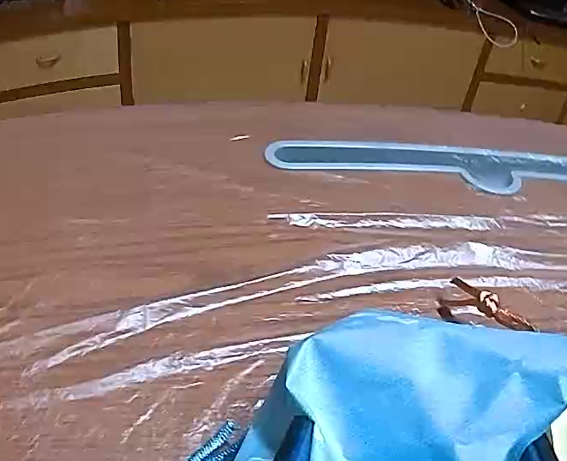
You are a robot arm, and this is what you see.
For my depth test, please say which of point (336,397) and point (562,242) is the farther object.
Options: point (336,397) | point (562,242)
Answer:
point (562,242)
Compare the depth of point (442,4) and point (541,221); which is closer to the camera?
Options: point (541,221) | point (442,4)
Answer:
point (541,221)
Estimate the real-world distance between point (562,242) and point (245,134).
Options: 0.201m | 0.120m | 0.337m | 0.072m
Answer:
0.201m
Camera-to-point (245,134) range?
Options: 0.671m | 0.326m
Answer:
0.326m
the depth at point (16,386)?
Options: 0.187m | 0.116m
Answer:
0.187m
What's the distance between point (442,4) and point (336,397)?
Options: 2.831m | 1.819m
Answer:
1.819m
